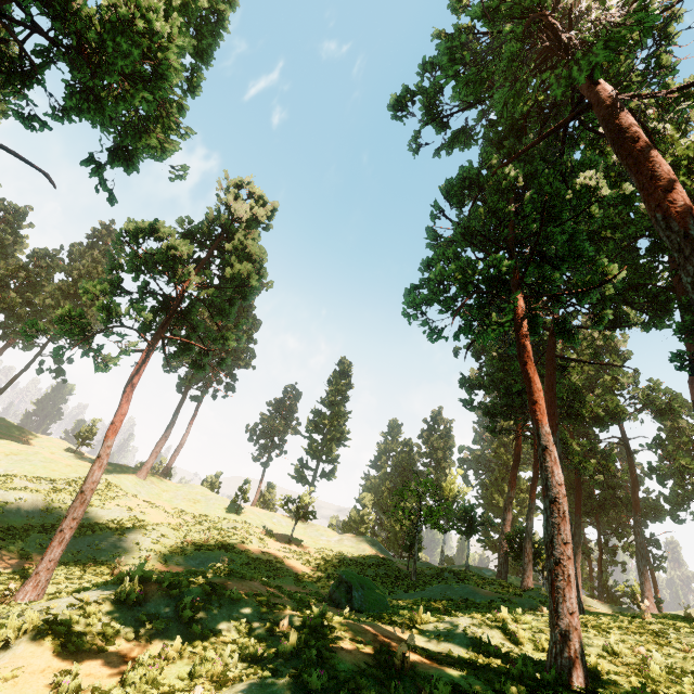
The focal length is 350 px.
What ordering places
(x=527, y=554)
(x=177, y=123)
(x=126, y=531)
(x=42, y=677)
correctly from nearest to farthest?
(x=42, y=677) < (x=177, y=123) < (x=126, y=531) < (x=527, y=554)

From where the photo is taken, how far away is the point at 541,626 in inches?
419

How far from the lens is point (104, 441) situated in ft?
49.2

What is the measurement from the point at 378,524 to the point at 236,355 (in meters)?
38.2

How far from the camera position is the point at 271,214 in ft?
80.9

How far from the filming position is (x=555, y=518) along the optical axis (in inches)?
356

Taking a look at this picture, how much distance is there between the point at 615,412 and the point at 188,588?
41080 mm

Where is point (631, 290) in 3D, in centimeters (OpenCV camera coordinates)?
(1897, -379, 2312)

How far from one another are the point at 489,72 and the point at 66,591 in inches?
968

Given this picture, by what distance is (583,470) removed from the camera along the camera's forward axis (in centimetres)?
2748

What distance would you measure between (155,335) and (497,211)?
16.8m

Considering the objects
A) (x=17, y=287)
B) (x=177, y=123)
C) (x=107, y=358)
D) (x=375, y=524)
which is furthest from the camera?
(x=375, y=524)

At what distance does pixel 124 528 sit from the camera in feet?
73.0

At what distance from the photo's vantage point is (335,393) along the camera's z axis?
171 feet

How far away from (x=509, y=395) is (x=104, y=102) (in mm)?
30279

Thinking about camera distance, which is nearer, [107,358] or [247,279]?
[107,358]

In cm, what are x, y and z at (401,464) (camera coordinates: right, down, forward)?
(1016, 2183, 6438)

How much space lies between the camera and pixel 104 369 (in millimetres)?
14758

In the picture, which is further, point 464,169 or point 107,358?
point 107,358

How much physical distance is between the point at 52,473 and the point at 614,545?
72892 mm

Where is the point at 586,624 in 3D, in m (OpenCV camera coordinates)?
(8.17, 9.47, 11.86)

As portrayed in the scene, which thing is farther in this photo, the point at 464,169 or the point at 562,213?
the point at 562,213

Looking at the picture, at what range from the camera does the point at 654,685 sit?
7.49 m
